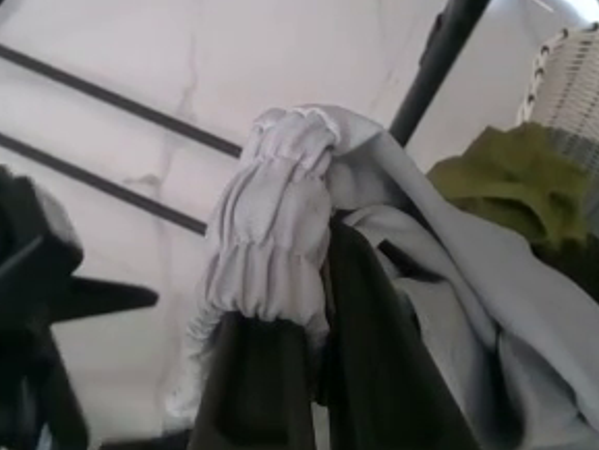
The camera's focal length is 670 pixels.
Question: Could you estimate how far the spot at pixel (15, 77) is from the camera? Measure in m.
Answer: 1.085 m.

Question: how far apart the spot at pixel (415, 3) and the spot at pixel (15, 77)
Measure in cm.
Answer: 71.8 cm.

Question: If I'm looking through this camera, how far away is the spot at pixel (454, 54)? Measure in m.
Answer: 0.603 m.

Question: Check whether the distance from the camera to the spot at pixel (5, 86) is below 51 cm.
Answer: No.

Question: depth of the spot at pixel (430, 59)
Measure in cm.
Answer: 62.5 cm.

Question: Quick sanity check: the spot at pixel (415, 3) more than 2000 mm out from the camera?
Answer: No.

